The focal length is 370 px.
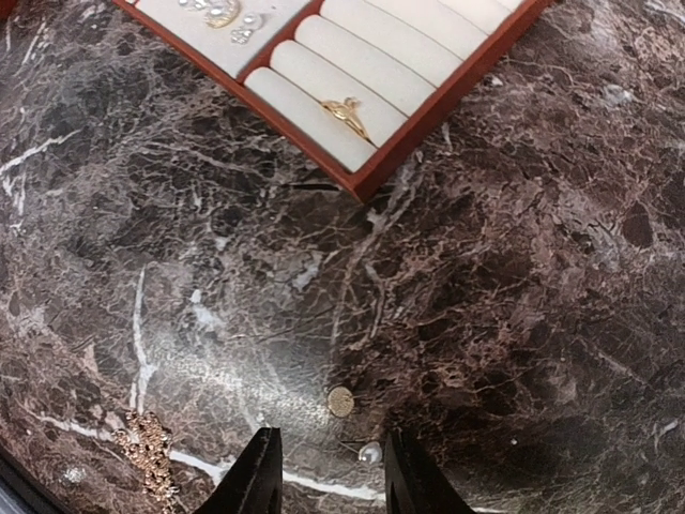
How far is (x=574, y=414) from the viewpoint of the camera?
0.359 feet

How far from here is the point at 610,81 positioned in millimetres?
110

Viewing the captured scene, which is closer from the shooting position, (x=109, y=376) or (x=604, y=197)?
(x=604, y=197)

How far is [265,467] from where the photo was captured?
0.255 feet

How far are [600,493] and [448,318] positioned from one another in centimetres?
10.8

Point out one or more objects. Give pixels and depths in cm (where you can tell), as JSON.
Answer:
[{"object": "gold ring", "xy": [346, 109]}, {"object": "small round gold stud", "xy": [340, 402], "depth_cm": 12.9}, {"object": "gold chain", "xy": [149, 449]}, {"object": "tray", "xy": [370, 180], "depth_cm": 11.3}]

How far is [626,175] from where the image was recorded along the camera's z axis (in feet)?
0.355

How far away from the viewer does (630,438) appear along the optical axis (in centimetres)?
10.2

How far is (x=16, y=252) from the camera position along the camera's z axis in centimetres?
17.4

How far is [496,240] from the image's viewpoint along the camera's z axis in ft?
0.392

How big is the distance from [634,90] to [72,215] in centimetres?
27.6

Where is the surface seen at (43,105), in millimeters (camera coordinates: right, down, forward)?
(-191, -101, 176)

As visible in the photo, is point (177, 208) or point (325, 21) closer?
point (325, 21)

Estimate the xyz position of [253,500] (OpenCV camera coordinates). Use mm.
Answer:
(-17, 52, 65)

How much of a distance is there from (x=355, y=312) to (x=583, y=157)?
0.105 meters

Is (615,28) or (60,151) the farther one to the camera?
(60,151)

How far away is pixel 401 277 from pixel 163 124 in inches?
4.95

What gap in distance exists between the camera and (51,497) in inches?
6.57
